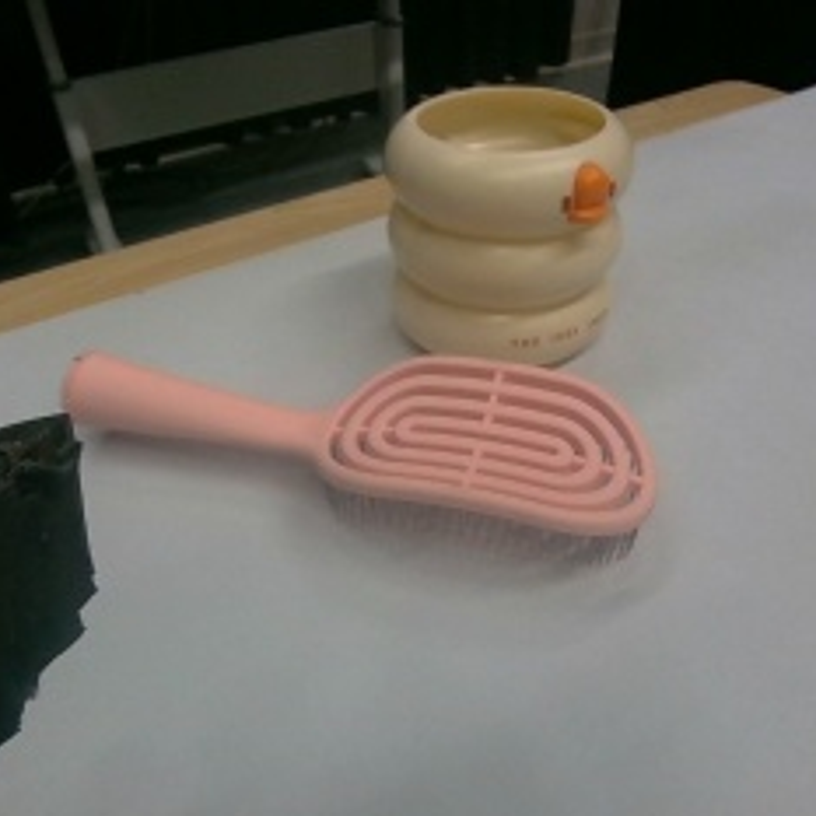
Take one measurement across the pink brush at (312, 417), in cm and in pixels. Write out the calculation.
True size ≈ 21.9 cm
Opposite edges: (66, 372), (652, 480)
Size in pixels = √((652 - 66)² + (480 - 372)²) = 596 px
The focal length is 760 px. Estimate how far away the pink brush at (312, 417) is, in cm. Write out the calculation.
Depth = focal length × true size / size in pixels = 760 × 21.9 / 596 = 27.9 cm
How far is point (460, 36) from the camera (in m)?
2.059
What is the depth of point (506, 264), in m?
0.302
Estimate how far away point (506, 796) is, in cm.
20.1
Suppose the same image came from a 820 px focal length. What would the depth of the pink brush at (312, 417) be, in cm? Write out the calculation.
Depth = focal length × true size / size in pixels = 820 × 21.9 / 596 = 30.1 cm
